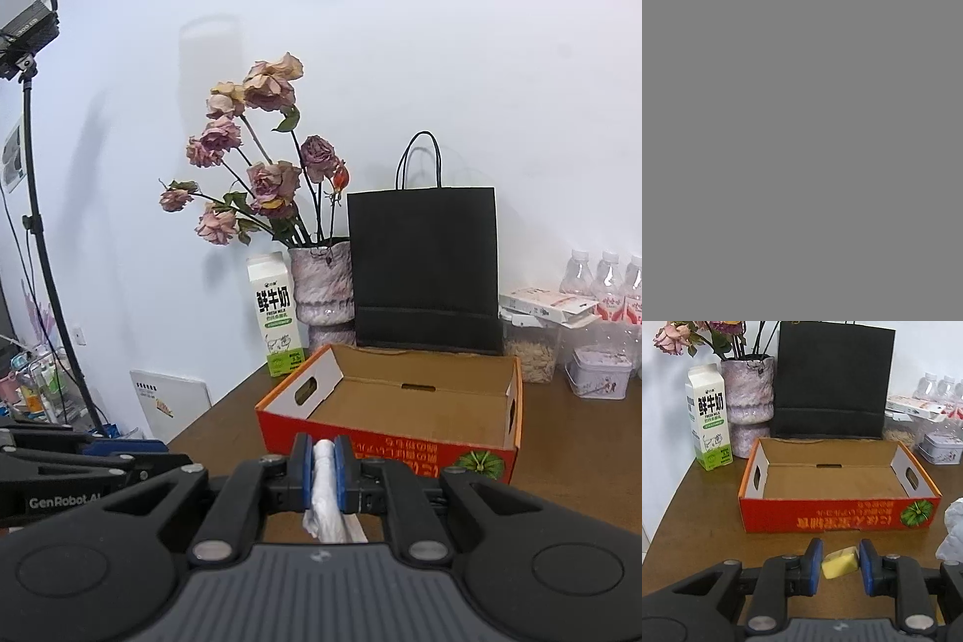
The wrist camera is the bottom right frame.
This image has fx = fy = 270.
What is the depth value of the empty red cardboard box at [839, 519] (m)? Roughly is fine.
roughly 0.42 meters
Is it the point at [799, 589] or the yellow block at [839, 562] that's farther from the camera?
the yellow block at [839, 562]
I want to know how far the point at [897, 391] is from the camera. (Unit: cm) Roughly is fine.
roughly 68 centimeters
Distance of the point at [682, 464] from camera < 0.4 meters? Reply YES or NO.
NO
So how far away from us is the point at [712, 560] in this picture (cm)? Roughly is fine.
roughly 38 centimeters
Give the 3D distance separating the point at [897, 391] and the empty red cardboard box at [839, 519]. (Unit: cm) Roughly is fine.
roughly 46 centimeters
